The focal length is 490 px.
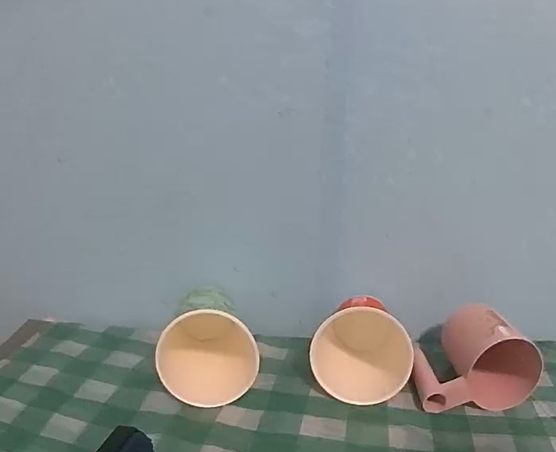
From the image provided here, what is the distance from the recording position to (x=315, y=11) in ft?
1.476

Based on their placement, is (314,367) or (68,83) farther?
(68,83)

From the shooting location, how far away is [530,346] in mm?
369

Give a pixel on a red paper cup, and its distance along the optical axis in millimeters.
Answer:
(361, 353), 423 millimeters

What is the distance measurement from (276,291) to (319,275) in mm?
51

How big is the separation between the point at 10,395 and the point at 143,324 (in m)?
0.188

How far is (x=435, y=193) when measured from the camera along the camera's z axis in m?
0.482

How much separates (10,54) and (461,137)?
513 millimetres

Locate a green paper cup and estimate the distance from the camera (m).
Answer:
(206, 357), 0.429 m

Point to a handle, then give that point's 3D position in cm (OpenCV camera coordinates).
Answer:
[438,395], at (13.6, 14.5, 38.5)

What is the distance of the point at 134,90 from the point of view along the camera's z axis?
1.594ft

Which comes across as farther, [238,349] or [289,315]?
[289,315]

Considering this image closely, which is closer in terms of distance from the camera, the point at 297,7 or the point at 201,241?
the point at 297,7

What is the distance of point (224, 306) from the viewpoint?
0.425 m

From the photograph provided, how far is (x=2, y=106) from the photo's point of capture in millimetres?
502

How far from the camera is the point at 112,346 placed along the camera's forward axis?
1.601 feet

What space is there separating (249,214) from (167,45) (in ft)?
0.645

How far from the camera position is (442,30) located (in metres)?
0.441

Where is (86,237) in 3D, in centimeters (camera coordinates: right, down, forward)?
(-21.9, 0.8, 52.7)

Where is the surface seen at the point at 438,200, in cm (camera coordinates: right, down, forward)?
(16.4, -2.8, 48.3)
